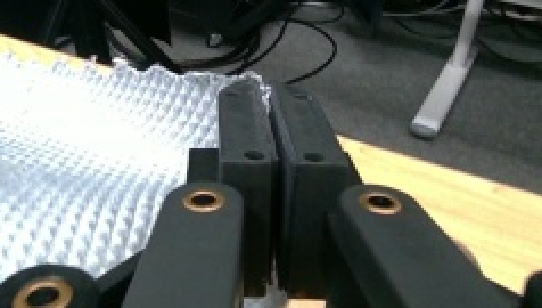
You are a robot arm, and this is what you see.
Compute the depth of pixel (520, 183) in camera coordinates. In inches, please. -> About 48.2in.
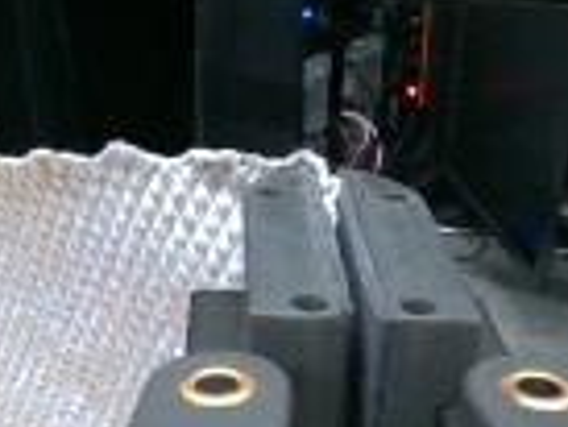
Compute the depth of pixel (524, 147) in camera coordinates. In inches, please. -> About 65.2in.
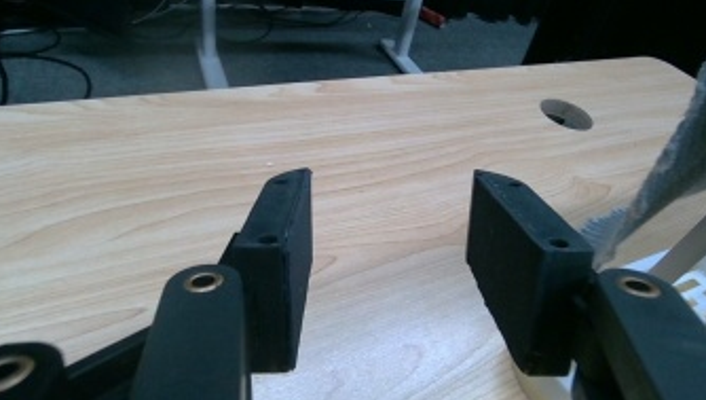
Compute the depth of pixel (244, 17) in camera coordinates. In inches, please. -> About 71.9in.
